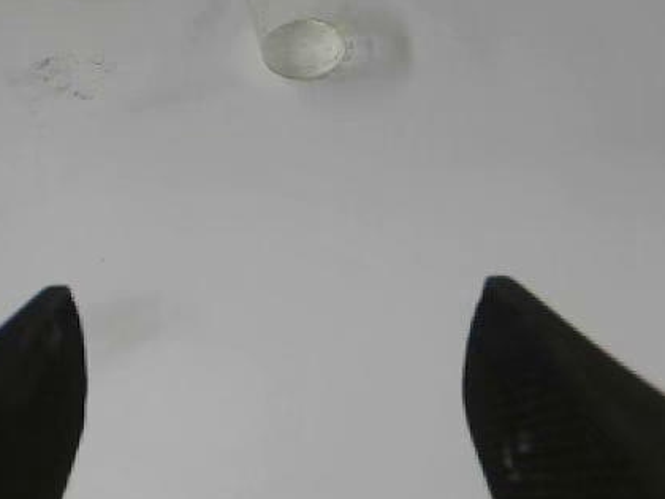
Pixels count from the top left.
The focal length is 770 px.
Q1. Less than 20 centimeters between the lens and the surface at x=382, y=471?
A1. no

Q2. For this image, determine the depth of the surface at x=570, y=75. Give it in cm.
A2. Roughly 45.1 centimeters from the viewpoint.

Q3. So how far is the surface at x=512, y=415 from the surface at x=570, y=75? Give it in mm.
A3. approx 382 millimeters

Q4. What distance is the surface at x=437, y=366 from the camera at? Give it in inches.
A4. That's 14.0 inches.

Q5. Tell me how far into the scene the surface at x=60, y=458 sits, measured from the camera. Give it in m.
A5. Around 0.109 meters.

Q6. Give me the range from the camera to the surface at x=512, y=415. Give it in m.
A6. I'd estimate 0.108 meters.

